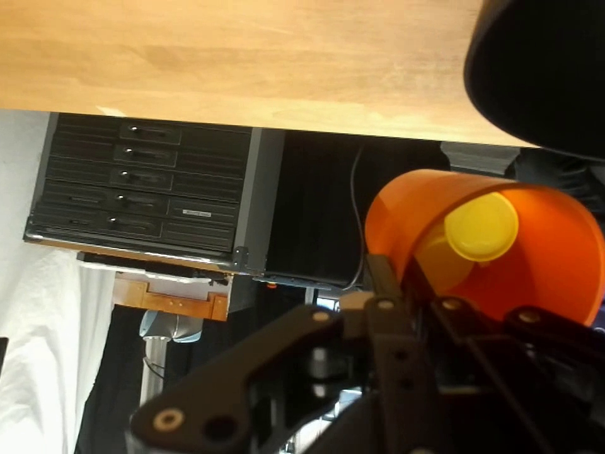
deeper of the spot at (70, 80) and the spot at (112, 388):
The spot at (112, 388).
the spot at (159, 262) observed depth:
1.5 meters.
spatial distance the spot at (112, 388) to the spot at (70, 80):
2.4 meters.
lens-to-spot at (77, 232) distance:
1.4 meters.
